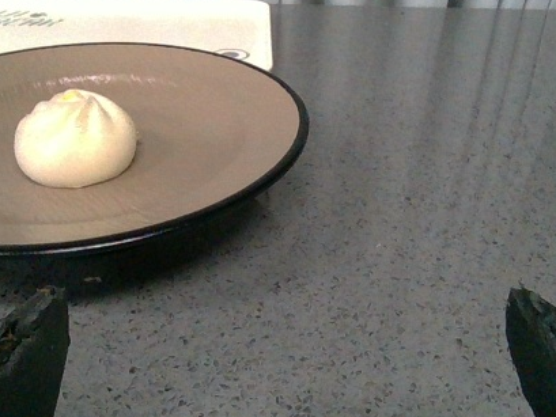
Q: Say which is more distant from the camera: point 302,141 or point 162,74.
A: It would be point 162,74.
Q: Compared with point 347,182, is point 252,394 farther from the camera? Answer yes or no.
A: no
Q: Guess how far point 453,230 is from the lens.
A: Roughly 27.7 centimetres.
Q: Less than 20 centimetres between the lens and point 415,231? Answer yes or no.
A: no
